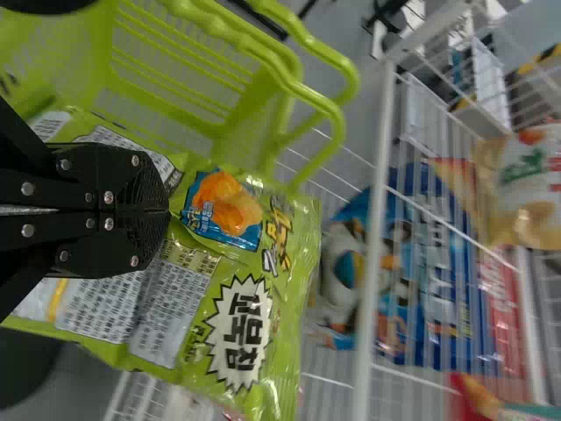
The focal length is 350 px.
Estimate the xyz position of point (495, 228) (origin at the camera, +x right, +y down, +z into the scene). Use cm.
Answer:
(24.2, 2.3, 39.3)

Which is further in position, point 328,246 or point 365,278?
point 328,246

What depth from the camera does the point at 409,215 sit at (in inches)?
17.92

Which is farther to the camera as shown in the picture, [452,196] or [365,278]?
[452,196]

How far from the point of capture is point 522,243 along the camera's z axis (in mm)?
380

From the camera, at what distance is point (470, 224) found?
0.424m

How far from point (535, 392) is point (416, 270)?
0.169 m

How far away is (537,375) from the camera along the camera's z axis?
1.206 ft

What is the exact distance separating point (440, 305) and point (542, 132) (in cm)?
23.2

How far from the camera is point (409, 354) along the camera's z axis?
1.319 feet

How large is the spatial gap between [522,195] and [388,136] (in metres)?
0.165

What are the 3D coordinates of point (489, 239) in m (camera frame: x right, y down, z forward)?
(0.239, 0.036, 0.399)

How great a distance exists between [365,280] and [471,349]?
0.679ft

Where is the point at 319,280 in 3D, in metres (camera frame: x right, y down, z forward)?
(0.051, 0.104, 0.502)

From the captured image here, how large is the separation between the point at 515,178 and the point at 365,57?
2.029 meters

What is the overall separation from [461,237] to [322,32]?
1.900 meters

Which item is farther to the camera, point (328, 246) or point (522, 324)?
point (328, 246)

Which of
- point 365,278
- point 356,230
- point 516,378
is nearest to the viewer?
point 365,278

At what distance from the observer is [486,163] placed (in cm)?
44.3

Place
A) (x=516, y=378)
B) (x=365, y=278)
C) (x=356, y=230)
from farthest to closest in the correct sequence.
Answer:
(x=356, y=230)
(x=516, y=378)
(x=365, y=278)

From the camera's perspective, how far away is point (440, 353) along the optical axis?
38.9 centimetres

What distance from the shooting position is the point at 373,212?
311 mm

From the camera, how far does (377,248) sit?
0.960ft
